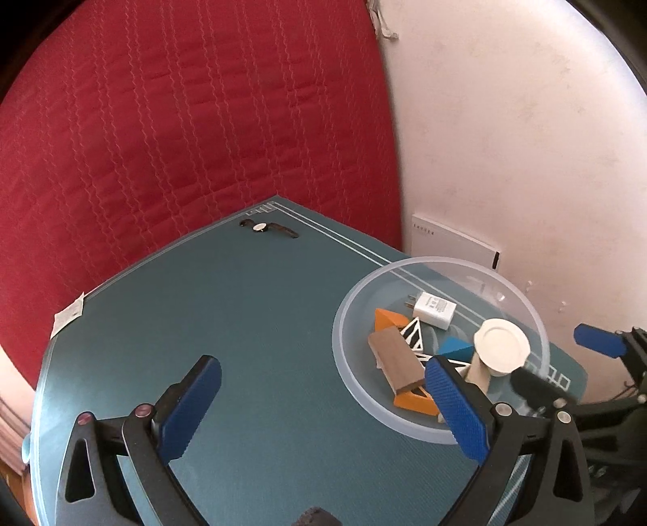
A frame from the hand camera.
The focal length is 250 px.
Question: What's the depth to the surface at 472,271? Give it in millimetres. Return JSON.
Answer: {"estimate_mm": 272}

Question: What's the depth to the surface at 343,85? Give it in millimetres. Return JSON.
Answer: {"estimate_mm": 599}

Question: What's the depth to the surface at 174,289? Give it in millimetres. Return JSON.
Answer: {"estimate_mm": 377}

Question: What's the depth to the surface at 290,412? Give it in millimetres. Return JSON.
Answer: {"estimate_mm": 196}

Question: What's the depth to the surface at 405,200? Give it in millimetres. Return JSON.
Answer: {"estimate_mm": 990}

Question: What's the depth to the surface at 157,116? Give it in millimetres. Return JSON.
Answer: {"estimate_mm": 404}

